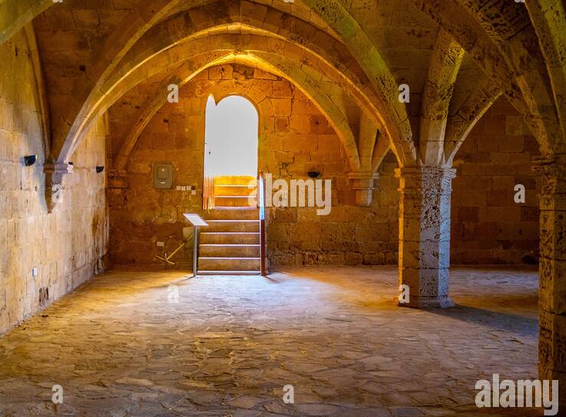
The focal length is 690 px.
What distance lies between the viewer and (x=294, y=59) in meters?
10.3

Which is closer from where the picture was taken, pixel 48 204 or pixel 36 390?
pixel 36 390

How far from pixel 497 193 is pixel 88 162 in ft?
25.6

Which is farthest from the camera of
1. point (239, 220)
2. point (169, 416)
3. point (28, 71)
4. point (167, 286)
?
point (239, 220)

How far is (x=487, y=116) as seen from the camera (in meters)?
13.6

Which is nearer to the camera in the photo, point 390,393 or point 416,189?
point 390,393

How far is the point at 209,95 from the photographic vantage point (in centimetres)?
1315

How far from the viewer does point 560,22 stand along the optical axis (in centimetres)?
415

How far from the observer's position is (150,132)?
1307 centimetres

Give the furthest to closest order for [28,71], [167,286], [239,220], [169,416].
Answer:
1. [239,220]
2. [167,286]
3. [28,71]
4. [169,416]

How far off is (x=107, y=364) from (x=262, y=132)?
8.12 m

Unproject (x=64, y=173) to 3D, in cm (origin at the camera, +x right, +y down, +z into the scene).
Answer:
(-274, -43, 872)

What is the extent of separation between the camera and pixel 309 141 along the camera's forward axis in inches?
526

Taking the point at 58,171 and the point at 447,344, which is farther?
the point at 58,171

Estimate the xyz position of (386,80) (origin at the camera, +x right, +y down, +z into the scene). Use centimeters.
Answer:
(119, -146, 797)

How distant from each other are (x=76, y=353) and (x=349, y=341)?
2.52 m

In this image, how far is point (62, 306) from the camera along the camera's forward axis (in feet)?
27.9

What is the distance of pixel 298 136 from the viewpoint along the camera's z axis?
13338 millimetres

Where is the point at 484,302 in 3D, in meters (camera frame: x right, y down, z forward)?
(2.65, 1.24, 9.04)

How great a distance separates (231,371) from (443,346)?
6.99 ft

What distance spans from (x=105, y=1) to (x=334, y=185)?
6.81 meters

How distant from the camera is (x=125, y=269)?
12554mm

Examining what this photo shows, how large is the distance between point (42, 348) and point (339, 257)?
8.01 meters
